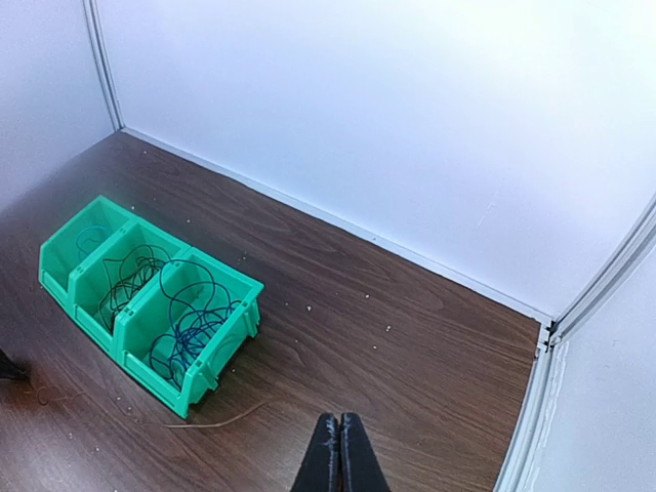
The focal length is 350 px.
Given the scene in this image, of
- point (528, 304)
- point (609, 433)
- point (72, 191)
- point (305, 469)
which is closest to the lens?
point (305, 469)

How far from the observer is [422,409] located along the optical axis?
386 millimetres

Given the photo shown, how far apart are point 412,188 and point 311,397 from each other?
32.6 centimetres

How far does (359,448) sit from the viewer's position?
7.2 centimetres

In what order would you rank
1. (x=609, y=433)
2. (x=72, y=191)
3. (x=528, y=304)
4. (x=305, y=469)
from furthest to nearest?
(x=72, y=191)
(x=528, y=304)
(x=609, y=433)
(x=305, y=469)

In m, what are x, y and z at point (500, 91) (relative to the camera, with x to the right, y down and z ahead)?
(0.198, -0.180, 0.352)

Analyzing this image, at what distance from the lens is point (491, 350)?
0.445m

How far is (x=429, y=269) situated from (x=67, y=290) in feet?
1.989

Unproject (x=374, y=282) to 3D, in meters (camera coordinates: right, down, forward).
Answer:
(0.062, 0.058, 0.519)

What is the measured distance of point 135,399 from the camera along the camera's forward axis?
36.4 cm

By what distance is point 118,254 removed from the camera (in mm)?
448

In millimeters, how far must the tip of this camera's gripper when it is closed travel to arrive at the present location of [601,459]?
339

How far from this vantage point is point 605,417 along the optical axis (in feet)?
0.858

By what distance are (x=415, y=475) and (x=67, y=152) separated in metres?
1.069

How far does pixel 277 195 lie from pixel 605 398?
61.3 cm

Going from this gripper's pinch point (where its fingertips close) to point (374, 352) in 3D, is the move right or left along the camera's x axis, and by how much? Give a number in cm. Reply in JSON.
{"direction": "right", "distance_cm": 5.3}

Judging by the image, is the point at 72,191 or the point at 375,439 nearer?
the point at 375,439

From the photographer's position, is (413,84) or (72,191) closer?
(413,84)

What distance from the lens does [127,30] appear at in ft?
1.981

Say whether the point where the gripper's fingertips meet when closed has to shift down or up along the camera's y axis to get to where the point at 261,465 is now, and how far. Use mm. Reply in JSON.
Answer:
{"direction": "down", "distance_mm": 194}

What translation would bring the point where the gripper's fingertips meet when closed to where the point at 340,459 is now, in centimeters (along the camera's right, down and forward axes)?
(0.0, -0.2, -1.9)

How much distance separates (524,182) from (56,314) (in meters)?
0.719

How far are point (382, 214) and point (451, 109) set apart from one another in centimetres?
22.1

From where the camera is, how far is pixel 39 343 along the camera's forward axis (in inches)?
15.30

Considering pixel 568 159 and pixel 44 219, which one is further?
pixel 44 219

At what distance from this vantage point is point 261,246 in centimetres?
55.7

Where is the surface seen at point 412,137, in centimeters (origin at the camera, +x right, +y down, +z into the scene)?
(10.9, -14.6, 45.6)
